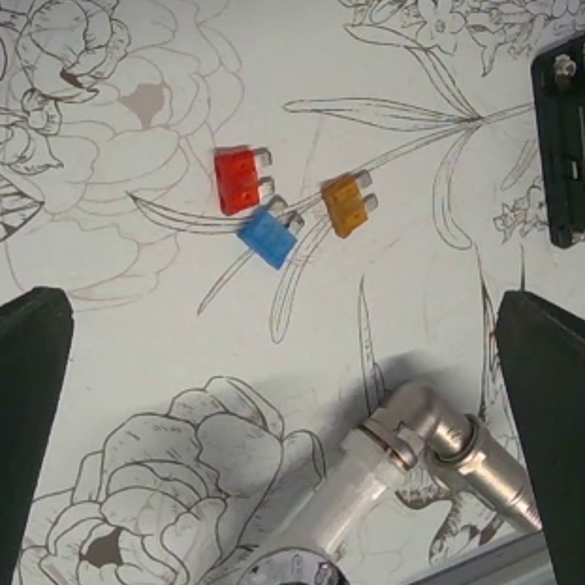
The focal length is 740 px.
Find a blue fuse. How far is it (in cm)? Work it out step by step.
Pixel: (269, 237)
Opposite edges: (254, 252), (292, 215)
Apparent size = sqrt((292 - 254)^2 + (252 - 215)^2) = 53 px
Actual size: about 1.8 cm
Depth = focal length * actual size / apparent size = 740 * 1.8 / 53 = 25.1 cm
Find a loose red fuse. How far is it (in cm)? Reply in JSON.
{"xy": [237, 175], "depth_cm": 23.0}
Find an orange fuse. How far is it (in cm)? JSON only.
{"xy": [345, 204], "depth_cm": 25.2}
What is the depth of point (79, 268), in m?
0.22
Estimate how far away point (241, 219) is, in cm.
23.9
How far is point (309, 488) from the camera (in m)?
0.29
